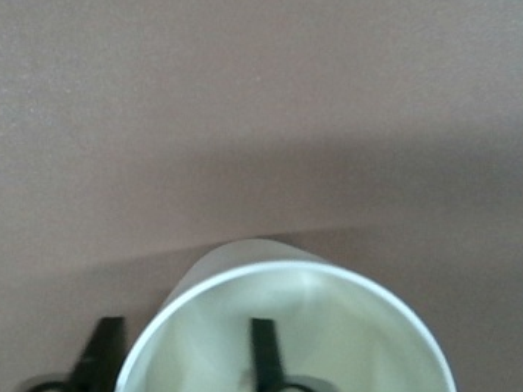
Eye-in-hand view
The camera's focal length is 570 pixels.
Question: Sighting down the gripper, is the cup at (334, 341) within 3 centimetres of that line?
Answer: no

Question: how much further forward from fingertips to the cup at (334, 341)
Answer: 1.8 centimetres

